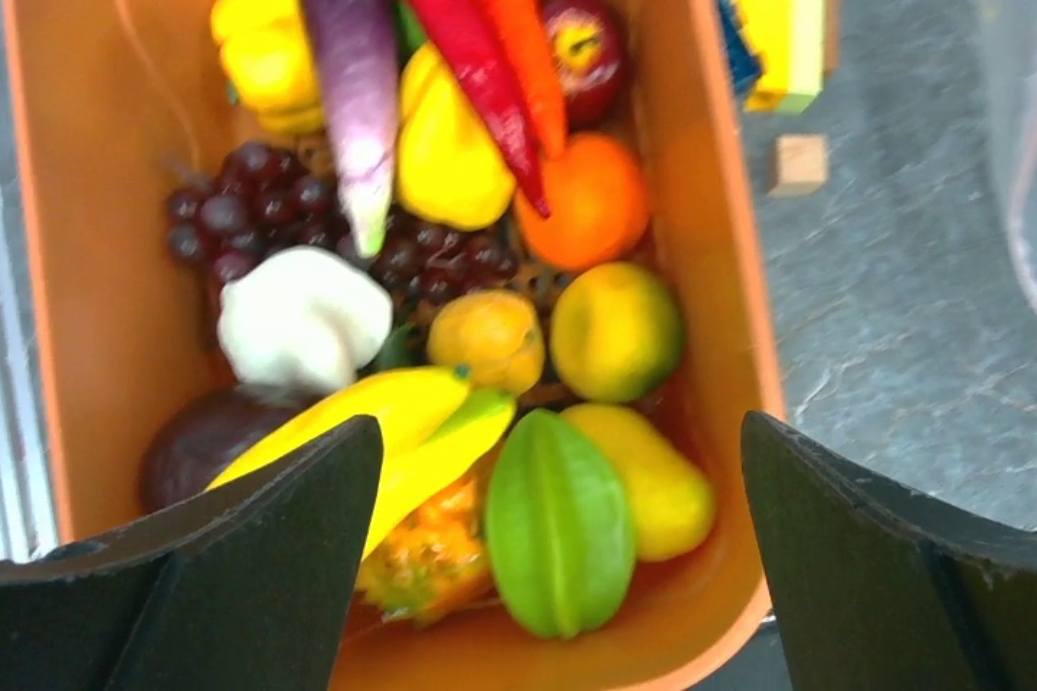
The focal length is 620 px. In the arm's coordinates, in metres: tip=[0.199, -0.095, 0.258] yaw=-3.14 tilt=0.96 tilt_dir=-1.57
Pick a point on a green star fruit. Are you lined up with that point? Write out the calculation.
Green star fruit: at (558, 526)
Where the gripper would land, going straight down: (561, 408)
Offset right in the image ≈ -0.001 m
Offset up in the image ≈ -0.048 m
Image right, in the arm's axes = (cos(yaw), sin(yaw)) = (cos(-3.14), sin(-3.14)) = (-1.000, -0.002)
Image up, in the arm's axes = (-sin(yaw), cos(yaw)) = (0.002, -1.000)
Move = offset right × image right + offset up × image up = -0.001 × (-1.000, -0.002) + (-0.048) × (0.002, -1.000) = (0.001, 0.048) m
Target = tip + move = (0.199, -0.095) + (0.001, 0.048) = (0.200, -0.047) m
Distance to move = √(0.001² + 0.048²) = 0.048 m
Lined up (within 0.02 m)? 0.048 ≥ 0.02, so no
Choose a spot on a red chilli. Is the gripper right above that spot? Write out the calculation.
Red chilli: at (487, 79)
Where the gripper would land, going straight down: (561, 408)
Offset right in the image ≈ -0.032 m
Offset up in the image ≈ 0.147 m
Image right, in the arm's axes = (cos(yaw), sin(yaw)) = (cos(-3.14), sin(-3.14)) = (-1.000, -0.002)
Image up, in the arm's axes = (-sin(yaw), cos(yaw)) = (0.002, -1.000)
Move = offset right × image right + offset up × image up = -0.032 × (-1.000, -0.002) + 0.147 × (0.002, -1.000) = (0.032, -0.147) m
Target = tip + move = (0.199, -0.095) + (0.032, -0.147) = (0.231, -0.242) m
Distance to move = √(0.032² + (-0.147)²) = 0.150 m
Lined up (within 0.02 m)? 0.150 ≥ 0.02, so no
